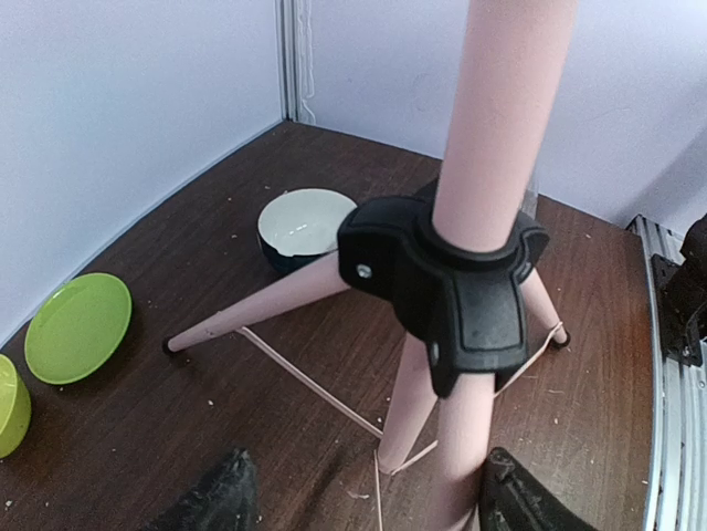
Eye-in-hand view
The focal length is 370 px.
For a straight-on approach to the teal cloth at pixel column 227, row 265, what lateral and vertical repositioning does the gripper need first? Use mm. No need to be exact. not found
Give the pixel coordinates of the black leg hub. column 442, row 276
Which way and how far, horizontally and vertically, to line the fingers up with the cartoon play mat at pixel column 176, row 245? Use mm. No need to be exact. no cartoon play mat in view
